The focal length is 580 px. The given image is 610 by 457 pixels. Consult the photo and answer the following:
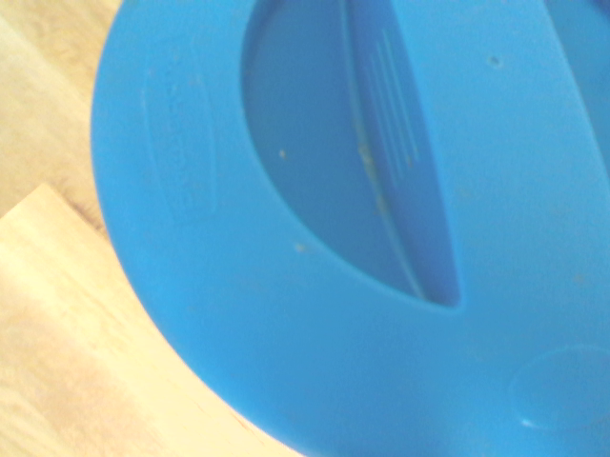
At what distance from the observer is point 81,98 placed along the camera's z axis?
1.158 feet

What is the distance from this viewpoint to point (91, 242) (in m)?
0.359

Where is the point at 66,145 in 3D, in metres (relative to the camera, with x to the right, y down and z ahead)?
(-0.145, -0.047, 0.353)

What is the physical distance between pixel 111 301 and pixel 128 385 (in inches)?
2.16

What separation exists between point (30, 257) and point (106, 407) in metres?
0.104

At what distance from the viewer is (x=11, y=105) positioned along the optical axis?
345 mm

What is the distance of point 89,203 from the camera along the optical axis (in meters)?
0.357

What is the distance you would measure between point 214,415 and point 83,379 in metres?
0.086

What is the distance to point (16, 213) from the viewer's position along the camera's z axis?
34.9 cm

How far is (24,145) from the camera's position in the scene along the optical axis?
1.141ft

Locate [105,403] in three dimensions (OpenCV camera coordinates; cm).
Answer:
(-12.6, 11.3, 36.7)

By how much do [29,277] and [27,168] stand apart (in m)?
0.066

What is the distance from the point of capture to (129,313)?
1.204 feet

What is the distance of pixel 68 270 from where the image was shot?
1.171ft

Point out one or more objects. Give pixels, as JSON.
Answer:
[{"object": "blue lid", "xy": [333, 239]}]
